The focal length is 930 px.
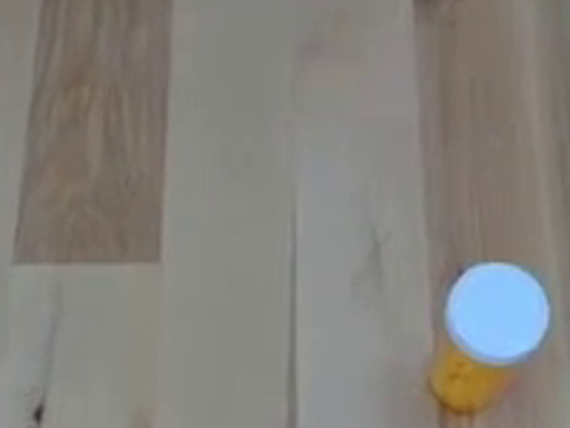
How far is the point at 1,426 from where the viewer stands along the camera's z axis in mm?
284

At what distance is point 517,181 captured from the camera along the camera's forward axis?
1.041 feet

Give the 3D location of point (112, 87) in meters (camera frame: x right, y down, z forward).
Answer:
(-0.058, -0.043, 0.338)

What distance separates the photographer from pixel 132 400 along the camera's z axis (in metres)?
0.29

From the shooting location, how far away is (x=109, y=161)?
1.067 feet

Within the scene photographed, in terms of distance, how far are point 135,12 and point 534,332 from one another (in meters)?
0.20

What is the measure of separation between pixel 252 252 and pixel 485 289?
0.318ft

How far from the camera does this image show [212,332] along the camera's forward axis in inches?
11.63

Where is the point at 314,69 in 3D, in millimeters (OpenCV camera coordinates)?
(12, -50, 340)

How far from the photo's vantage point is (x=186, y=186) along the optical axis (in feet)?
1.05

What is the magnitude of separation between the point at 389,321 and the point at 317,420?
40mm

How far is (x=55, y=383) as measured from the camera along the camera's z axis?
290mm

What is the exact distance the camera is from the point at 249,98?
335 mm

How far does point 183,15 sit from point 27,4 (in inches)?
2.18

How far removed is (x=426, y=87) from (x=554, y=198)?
6.2cm

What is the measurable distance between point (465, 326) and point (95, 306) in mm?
126

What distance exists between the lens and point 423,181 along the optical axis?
31.8 cm

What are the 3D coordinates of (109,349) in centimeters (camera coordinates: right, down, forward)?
(-5.3, 4.3, 29.4)
